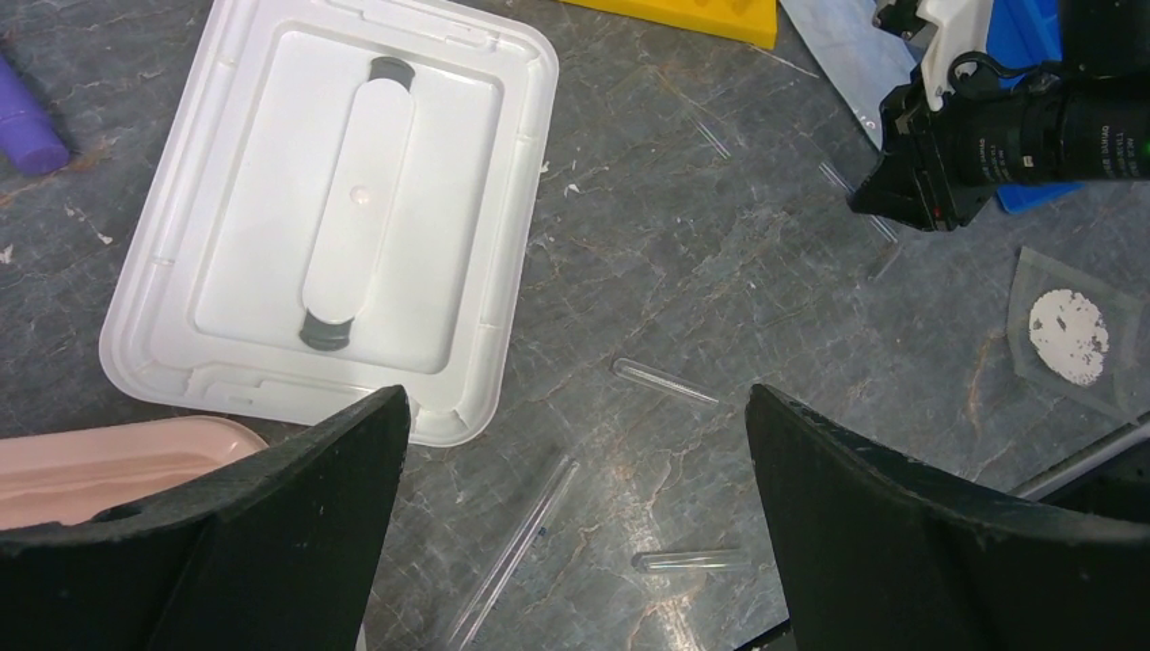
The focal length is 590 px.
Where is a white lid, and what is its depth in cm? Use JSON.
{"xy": [336, 216], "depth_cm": 36.9}
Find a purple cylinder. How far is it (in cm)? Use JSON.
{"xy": [34, 148], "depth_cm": 31.9}
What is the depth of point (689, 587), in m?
0.383
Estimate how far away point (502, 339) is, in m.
0.371
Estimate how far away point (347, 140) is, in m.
0.379
